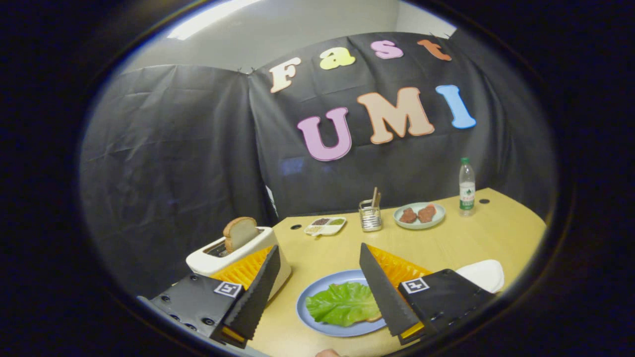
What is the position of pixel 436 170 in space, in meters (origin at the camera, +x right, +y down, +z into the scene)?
(0.618, -0.086, 0.719)

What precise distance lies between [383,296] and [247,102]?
1405mm

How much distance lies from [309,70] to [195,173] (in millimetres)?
1046

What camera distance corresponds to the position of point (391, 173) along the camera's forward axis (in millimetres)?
818

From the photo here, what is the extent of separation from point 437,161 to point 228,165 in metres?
1.191

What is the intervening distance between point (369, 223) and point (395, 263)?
1.572ft

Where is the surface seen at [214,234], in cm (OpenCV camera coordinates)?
(-56.6, 30.1, 67.9)

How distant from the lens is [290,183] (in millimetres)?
1031

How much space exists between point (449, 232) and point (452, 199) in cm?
33.3

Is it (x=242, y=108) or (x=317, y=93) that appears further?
(x=242, y=108)

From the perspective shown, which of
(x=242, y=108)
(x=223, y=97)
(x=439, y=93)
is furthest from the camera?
(x=242, y=108)

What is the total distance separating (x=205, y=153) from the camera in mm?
721

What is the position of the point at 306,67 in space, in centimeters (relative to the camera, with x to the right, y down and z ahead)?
(-10.9, -96.4, 86.4)

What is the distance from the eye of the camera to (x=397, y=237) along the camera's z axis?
46.3 cm

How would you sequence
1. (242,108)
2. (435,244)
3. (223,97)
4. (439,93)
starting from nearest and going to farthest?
(435,244) < (439,93) < (223,97) < (242,108)

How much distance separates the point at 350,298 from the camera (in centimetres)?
23.9

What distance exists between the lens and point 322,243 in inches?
21.42

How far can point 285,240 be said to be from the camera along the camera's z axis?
0.632m

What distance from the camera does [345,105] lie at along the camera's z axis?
835 mm

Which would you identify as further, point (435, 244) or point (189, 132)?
point (189, 132)

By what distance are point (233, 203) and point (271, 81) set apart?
1.073 metres

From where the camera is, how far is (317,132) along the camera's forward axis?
36.57 inches

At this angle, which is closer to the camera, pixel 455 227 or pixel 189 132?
pixel 455 227
